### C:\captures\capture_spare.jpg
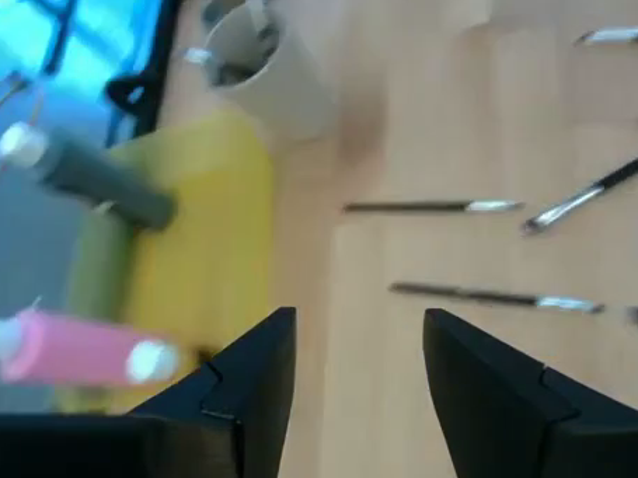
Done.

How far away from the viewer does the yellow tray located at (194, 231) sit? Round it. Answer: 18 inches or so.
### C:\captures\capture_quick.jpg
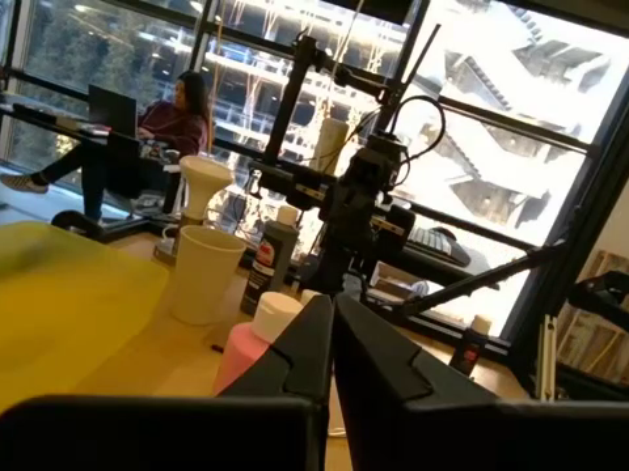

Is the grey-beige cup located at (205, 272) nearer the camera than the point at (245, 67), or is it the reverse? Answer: the grey-beige cup located at (205, 272)
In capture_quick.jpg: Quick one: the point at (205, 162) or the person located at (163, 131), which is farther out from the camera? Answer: The person located at (163, 131), by depth.
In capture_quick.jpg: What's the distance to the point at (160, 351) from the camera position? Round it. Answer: Estimated at 18 inches.
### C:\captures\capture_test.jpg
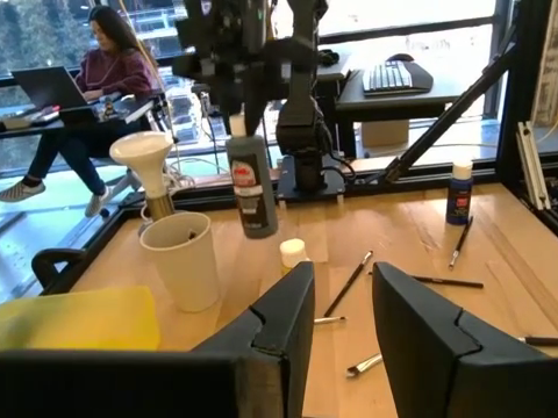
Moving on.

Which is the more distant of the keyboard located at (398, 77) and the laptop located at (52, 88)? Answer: That would be the laptop.
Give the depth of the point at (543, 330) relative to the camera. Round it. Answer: The point at (543, 330) sits about 15 inches away.
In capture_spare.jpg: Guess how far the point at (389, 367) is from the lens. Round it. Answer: Estimated at 13 inches.
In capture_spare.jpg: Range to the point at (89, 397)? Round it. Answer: Close to 15 inches.
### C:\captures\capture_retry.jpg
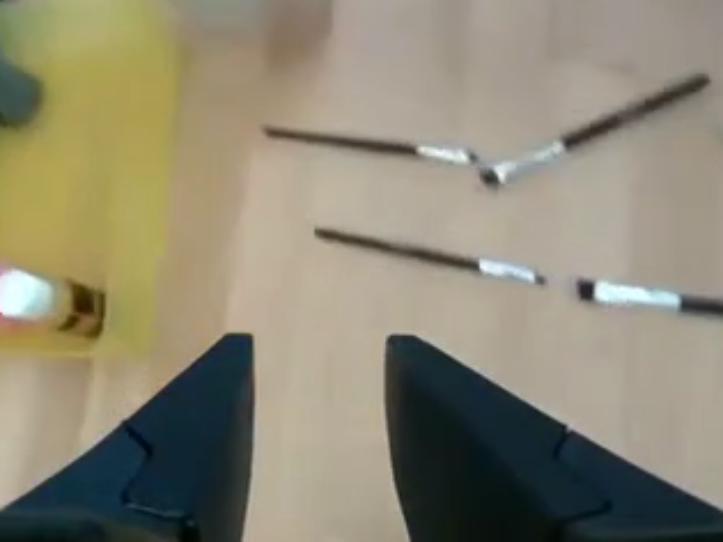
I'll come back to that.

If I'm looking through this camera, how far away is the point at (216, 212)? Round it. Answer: Approximately 20 inches.
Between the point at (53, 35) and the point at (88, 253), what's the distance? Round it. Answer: Around 7 inches, point to point.
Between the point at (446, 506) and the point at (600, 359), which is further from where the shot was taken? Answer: Looks like the point at (600, 359).
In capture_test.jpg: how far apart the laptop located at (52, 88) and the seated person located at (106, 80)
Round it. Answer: roughly 13 inches
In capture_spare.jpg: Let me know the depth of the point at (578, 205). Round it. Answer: Close to 12 inches.
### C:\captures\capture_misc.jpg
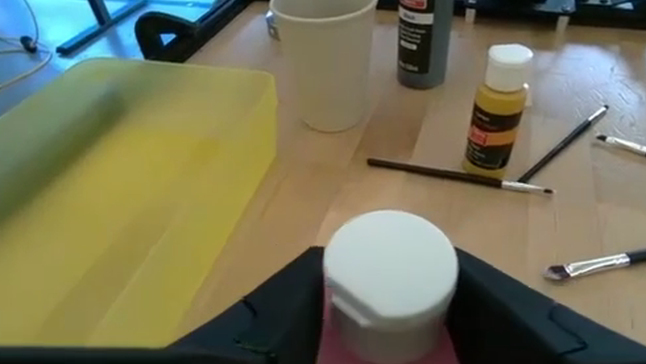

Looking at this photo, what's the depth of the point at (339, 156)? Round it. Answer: Its depth is about 14 inches.
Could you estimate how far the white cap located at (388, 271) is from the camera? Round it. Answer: Estimated at 3 inches.
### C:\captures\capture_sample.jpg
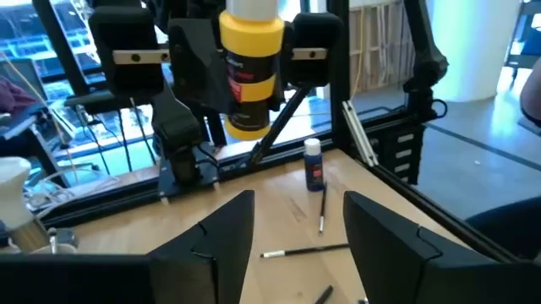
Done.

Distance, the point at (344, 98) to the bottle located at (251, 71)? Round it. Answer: They're about 19 inches apart.
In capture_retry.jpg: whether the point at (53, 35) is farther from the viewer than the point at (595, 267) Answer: yes
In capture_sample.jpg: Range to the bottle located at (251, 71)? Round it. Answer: Looks like 6 inches.
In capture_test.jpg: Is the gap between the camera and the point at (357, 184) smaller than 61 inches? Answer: yes
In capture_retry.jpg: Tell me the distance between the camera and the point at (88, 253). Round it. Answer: Close to 20 inches.
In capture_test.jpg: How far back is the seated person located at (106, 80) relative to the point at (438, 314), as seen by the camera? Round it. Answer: Just about 93 inches.
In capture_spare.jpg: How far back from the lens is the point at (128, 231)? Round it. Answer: 19 inches.
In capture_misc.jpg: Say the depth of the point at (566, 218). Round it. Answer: I'd say 12 inches.
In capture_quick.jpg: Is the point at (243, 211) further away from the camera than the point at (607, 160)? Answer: yes
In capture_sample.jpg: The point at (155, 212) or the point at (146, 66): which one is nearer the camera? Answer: Pretty sure it's the point at (146, 66).
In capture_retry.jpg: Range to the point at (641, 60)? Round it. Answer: Depth: 18 inches.
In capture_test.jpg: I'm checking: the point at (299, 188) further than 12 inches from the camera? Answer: yes
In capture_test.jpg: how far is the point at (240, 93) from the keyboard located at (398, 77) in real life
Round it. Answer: I'd say 35 inches.
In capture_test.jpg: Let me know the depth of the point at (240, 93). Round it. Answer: Depth: 17 inches.
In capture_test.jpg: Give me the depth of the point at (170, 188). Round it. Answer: The point at (170, 188) sits about 31 inches away.
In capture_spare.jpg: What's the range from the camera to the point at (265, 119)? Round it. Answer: The depth is 15 inches.
